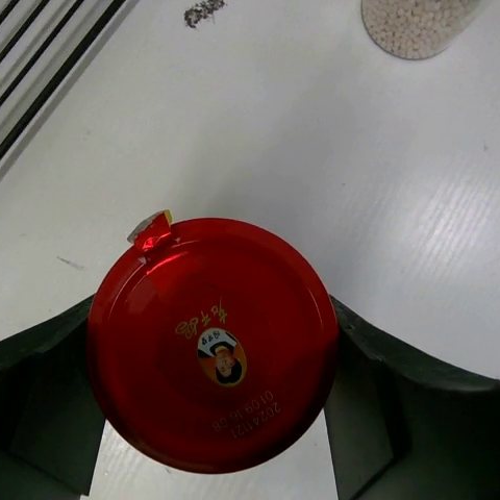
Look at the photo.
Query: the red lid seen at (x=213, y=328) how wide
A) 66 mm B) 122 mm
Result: A) 66 mm
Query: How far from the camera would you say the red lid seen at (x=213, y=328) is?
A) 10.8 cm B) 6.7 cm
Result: A) 10.8 cm
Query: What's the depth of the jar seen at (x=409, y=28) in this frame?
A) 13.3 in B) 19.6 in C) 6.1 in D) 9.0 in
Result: D) 9.0 in
